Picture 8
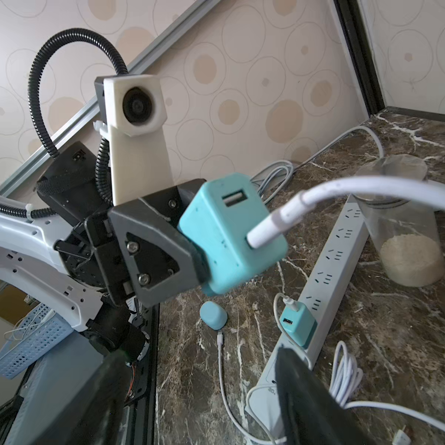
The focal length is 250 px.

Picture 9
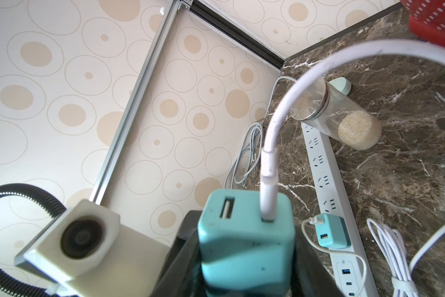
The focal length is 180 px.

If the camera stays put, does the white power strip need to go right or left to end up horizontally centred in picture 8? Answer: Left.
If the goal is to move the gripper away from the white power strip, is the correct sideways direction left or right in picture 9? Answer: Left.
